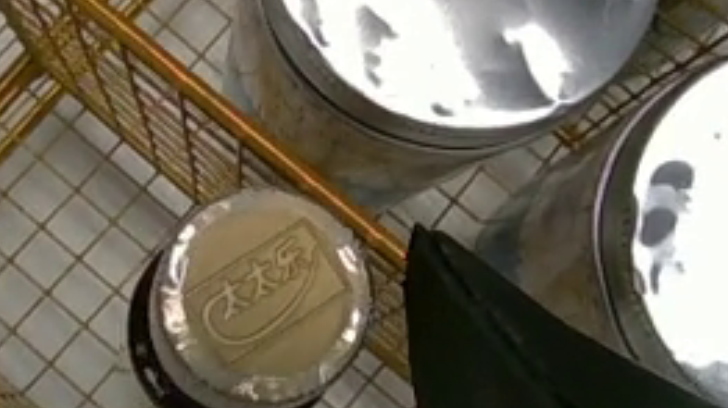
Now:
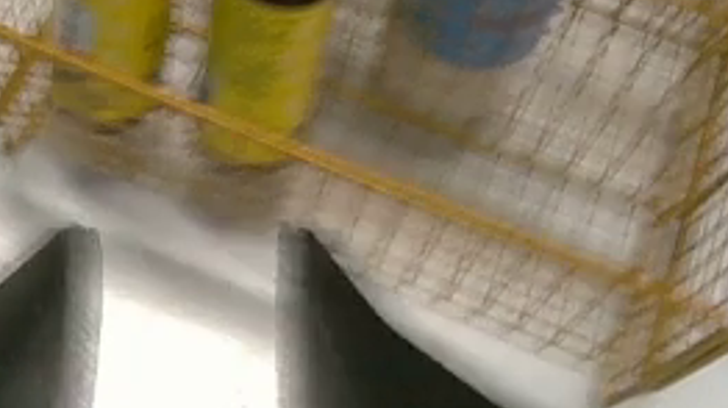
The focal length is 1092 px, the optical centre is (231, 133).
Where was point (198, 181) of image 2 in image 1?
hidden
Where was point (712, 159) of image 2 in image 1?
out of view
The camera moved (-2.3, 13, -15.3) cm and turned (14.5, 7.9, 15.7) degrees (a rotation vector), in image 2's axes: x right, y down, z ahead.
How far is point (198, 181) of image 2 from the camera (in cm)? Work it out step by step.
Same point in image 1: hidden, so can't triangulate
Depth: about 44.0 cm
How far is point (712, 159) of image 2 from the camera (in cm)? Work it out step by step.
Same point in image 1: out of view, so can't triangulate
Depth: about 42.1 cm
